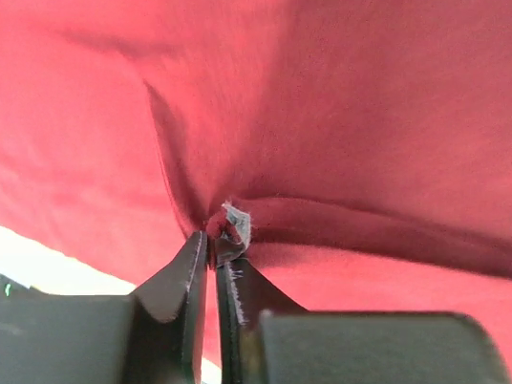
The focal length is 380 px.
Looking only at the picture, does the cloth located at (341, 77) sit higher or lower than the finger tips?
higher
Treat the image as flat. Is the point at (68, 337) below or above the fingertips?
below
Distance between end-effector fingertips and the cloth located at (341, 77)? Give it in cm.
approx 7.7 centimeters
